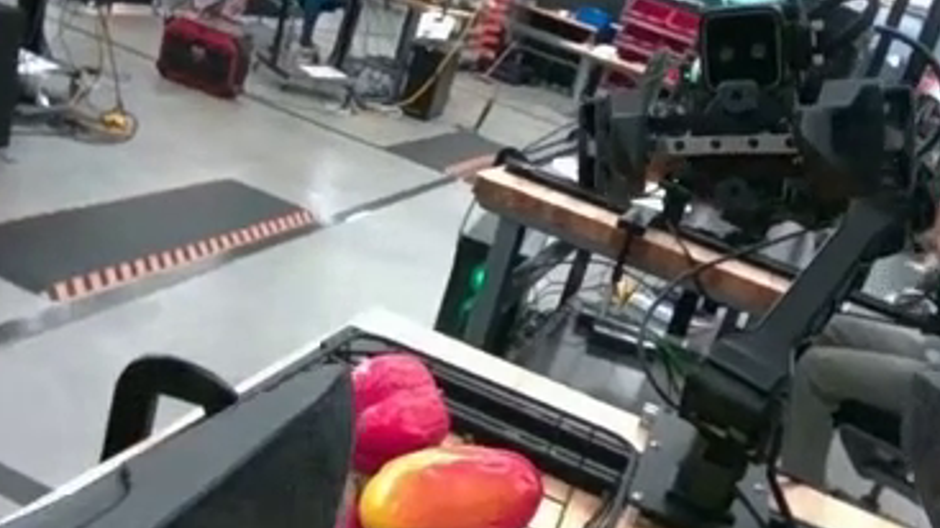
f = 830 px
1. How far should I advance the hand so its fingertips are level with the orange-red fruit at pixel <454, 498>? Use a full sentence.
In the pointing direction, the distance still to close between the jaws and the orange-red fruit at pixel <454, 498> is 30.1 centimetres.
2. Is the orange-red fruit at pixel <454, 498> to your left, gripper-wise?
yes
